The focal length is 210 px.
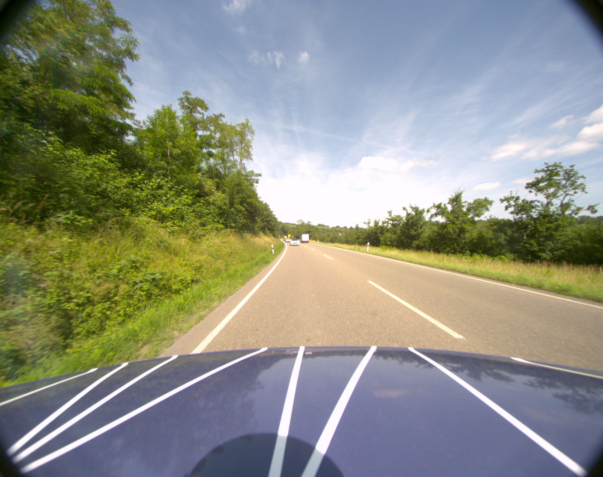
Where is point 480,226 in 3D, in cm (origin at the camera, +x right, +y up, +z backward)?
(2218, 173, -2639)

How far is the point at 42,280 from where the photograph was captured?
4.10m

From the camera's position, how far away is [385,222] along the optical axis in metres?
45.5

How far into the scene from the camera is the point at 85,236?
5613 millimetres

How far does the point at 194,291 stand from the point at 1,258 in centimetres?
413

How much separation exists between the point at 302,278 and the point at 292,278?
41 cm

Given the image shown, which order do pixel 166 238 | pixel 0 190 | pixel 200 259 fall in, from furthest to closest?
pixel 200 259, pixel 166 238, pixel 0 190

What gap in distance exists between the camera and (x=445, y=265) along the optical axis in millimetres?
11586

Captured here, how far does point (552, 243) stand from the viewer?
1942 cm

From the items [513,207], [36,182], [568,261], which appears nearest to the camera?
[36,182]

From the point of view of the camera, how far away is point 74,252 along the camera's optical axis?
512 cm

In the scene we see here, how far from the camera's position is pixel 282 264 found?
44.2ft

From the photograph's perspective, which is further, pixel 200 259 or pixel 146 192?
pixel 146 192

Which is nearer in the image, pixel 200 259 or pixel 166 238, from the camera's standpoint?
pixel 166 238

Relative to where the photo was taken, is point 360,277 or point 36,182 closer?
point 36,182

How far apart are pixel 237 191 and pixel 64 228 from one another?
48.1 ft

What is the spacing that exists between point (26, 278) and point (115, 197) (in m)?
4.85

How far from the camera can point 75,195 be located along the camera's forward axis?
634 cm

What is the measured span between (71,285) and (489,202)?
36453mm

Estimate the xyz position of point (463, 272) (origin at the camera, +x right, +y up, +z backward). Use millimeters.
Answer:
(6692, -1303, -8796)

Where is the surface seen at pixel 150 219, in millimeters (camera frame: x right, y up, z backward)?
(-6484, 909, -9000)

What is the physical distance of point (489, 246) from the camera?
83.6 feet

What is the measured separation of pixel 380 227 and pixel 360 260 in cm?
3554
